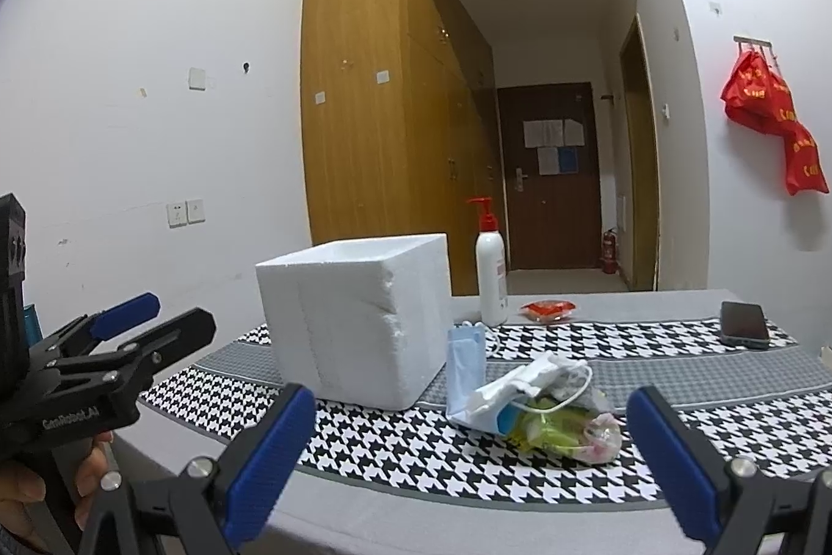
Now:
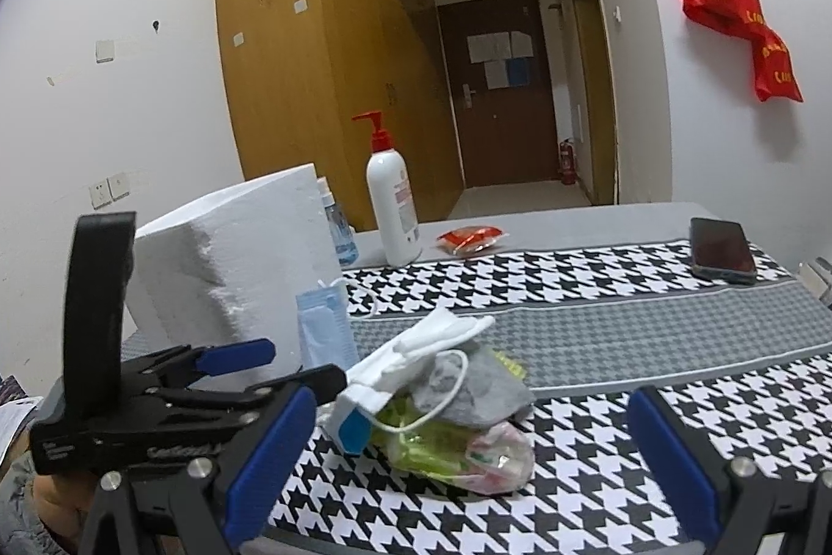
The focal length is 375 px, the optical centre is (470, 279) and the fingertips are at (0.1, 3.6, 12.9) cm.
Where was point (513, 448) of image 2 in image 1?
[611, 429]
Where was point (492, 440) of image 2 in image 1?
[600, 422]
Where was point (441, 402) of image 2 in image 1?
[575, 393]
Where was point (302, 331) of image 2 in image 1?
[452, 355]
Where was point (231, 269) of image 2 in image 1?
[399, 303]
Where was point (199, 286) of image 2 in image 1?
[372, 311]
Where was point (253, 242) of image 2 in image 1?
[411, 286]
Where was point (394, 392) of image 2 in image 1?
[542, 387]
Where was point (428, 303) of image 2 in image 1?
[523, 353]
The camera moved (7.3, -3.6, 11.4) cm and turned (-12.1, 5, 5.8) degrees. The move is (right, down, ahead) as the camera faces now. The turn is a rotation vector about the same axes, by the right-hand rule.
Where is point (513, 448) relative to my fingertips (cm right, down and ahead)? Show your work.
In image 1: (611, 429)
Lens distortion: too large to triangulate
Estimated depth ≈ 17.3 cm
Right of the camera ≈ 2.1 cm
Down from the camera ≈ 8.4 cm
Offset = (right, down, depth) - fingertips = (2.1, 8.4, 17.3) - (0.1, 3.6, 12.9) = (2.0, 4.8, 4.4) cm
Between the fingers? no
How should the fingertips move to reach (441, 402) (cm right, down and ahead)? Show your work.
In image 1: (575, 393)
Lens distortion: too large to triangulate
Estimated depth ≈ 16.3 cm
Right of the camera ≈ -1.3 cm
Down from the camera ≈ 5.6 cm
Offset = (right, down, depth) - fingertips = (-1.3, 5.6, 16.3) - (0.1, 3.6, 12.9) = (-1.4, 2.0, 3.4) cm
Between the fingers? no
